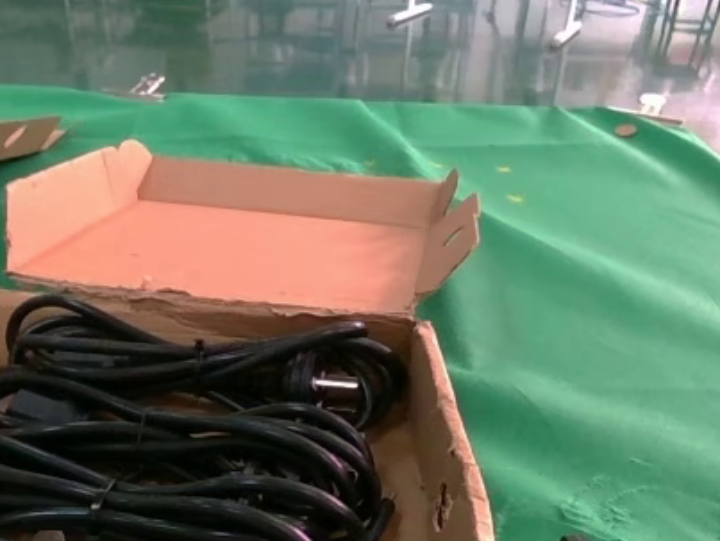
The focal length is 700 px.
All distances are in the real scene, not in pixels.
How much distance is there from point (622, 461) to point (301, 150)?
0.38 meters

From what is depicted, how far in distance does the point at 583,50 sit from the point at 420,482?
10.107 ft

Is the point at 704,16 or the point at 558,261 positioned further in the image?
the point at 704,16

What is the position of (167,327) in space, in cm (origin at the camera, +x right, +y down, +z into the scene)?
(-9.9, 2.9, 35.3)

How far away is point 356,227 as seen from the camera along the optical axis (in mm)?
500

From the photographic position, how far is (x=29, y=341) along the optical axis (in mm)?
333

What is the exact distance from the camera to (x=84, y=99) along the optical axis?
707 millimetres

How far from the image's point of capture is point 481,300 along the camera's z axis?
1.436 ft

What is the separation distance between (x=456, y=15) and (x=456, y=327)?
3.34 meters

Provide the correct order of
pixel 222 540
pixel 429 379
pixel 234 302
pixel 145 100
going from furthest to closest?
pixel 145 100 > pixel 234 302 > pixel 429 379 > pixel 222 540

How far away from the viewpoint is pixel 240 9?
3536 millimetres

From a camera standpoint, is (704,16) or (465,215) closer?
(465,215)

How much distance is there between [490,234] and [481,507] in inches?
11.16

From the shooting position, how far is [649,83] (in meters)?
2.77

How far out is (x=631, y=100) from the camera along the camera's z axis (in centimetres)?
262.4

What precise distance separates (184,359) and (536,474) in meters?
0.17

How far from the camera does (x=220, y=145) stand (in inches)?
24.13

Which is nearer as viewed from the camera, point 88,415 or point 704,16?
point 88,415

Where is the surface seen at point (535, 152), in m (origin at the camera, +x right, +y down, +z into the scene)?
(0.150, -0.102, 0.623)

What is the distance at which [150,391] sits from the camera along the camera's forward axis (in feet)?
1.07

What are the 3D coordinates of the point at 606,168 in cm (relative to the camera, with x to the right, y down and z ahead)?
(20.3, -8.5, 60.2)

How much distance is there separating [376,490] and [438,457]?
1.13 inches

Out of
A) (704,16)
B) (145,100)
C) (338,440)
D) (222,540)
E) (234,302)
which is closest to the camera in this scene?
(222,540)
